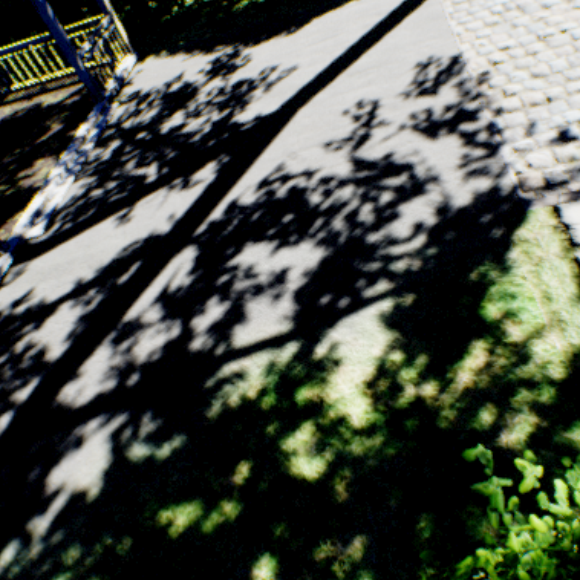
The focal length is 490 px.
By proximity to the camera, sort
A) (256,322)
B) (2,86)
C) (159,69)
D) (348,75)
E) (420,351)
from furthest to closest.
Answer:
(2,86) > (159,69) > (348,75) > (256,322) > (420,351)

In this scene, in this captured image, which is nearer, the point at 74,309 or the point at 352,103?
the point at 74,309

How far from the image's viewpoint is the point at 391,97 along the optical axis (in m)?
8.04

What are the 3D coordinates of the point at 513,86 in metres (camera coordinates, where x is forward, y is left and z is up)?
(7.16, -3.34, 3.03)

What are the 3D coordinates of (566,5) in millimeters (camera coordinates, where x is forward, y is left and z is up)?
(8164, -4739, 4859)

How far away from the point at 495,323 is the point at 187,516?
11.0 ft

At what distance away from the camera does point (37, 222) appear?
8585 mm

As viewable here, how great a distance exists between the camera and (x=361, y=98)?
830 centimetres

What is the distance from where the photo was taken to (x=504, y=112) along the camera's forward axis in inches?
269

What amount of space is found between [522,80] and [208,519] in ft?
23.7

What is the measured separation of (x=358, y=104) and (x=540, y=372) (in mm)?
5622

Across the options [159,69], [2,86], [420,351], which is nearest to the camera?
[420,351]

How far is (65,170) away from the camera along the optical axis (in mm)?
9540

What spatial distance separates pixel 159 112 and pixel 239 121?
7.73 ft

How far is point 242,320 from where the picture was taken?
5725 millimetres

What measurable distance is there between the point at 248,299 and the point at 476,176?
327 centimetres

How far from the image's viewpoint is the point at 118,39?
1256 centimetres

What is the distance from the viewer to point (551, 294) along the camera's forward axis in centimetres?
461

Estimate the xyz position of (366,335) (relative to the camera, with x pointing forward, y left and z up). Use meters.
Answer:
(5.05, -0.80, -0.47)

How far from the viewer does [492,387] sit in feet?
14.0

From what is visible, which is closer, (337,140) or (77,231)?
(337,140)

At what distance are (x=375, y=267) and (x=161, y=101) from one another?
7.47 meters
